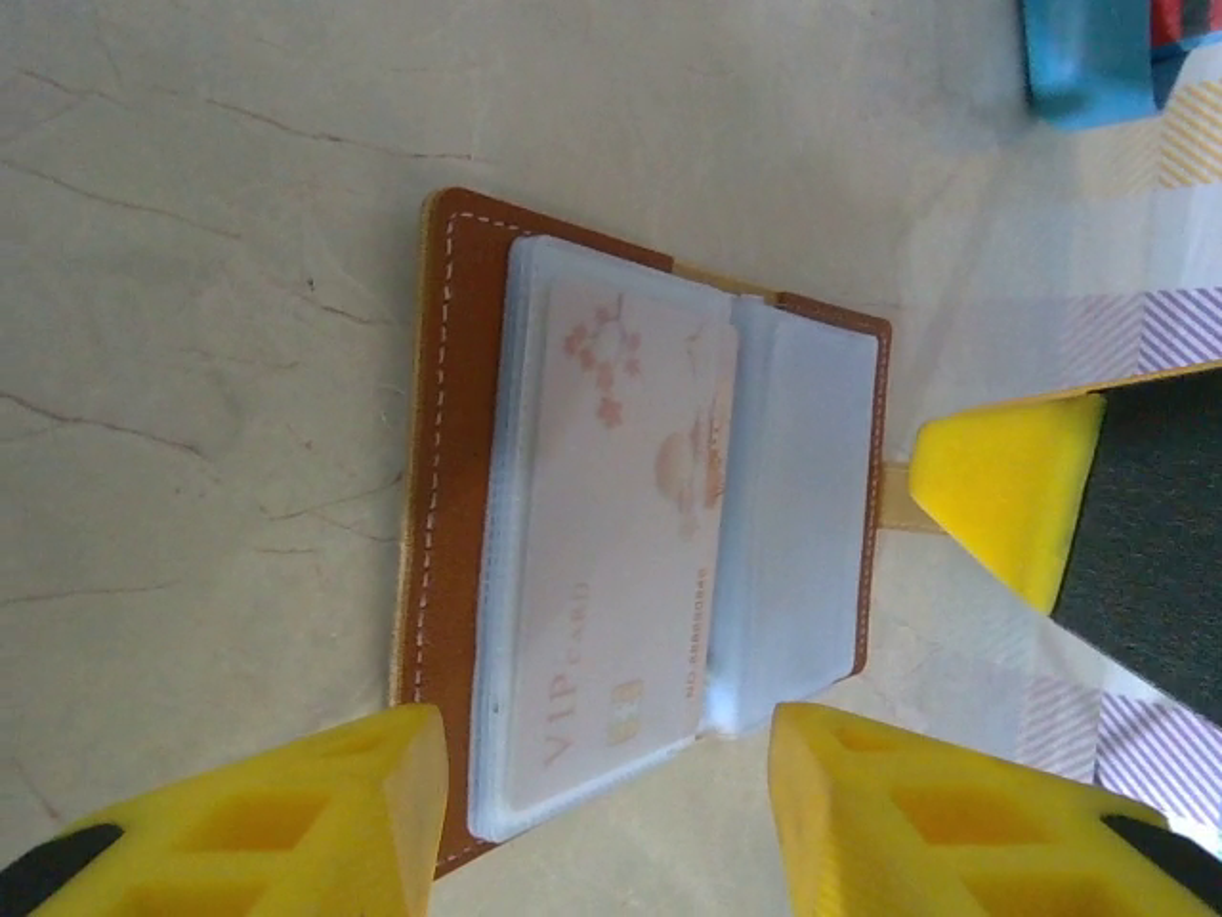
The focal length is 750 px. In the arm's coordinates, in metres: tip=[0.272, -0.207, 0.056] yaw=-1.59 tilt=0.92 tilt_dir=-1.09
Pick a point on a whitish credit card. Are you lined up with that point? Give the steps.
Whitish credit card: pixel (619, 516)
Where the gripper would land if it went straight down: (451, 687)
Offset right in the picture: about 0.033 m
Offset up in the picture: about 0.024 m
Picture right, in the arm's axes = (cos(yaw), sin(yaw)) = (cos(-1.59), sin(-1.59)) = (-0.019, -1.000)
Picture up, in the arm's axes = (-sin(yaw), cos(yaw)) = (1.000, -0.019)
Move = offset right * picture right + offset up * picture up = 0.033 * (-0.019, -1.000) + 0.024 * (1.000, -0.019) = (0.023, -0.033) m
New position = tip + move = (0.272, -0.207) + (0.023, -0.033) = (0.295, -0.240) m
Distance to move = sqrt(0.023^2 + (-0.033)^2) = 0.040 m
Lined up (within 0.02 m)? 0.040 >= 0.02, so no
